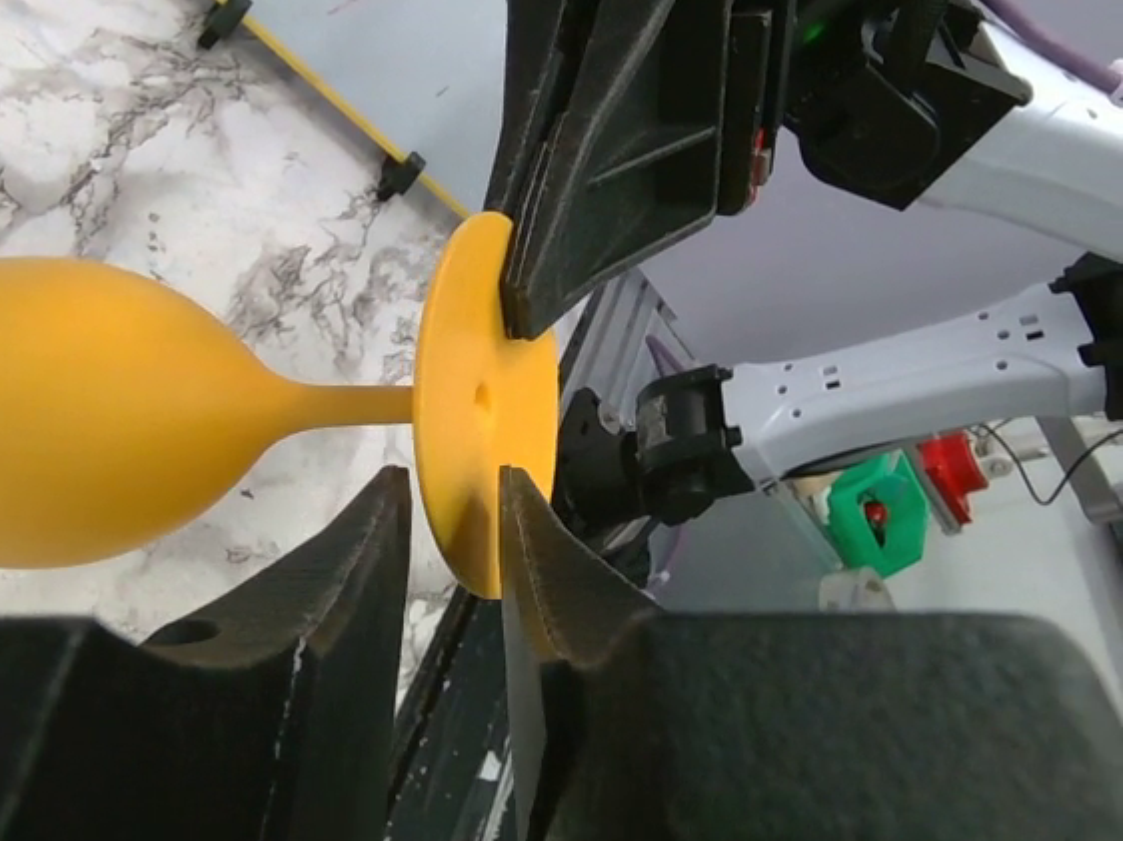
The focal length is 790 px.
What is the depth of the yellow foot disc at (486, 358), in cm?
14.9
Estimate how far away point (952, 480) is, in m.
1.37
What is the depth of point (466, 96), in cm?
56.0
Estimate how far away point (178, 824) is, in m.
0.05
